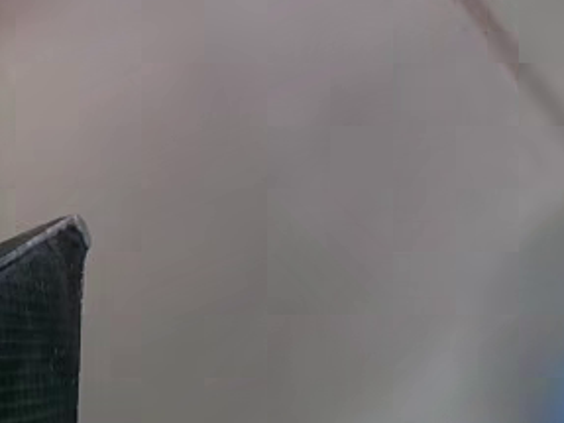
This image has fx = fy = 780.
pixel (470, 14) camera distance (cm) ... 24.5
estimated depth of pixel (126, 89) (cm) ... 19.5
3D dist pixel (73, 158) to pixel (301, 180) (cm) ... 6.0
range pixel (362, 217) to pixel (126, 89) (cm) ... 7.1
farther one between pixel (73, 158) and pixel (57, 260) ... pixel (73, 158)
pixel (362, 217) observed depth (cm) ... 21.0
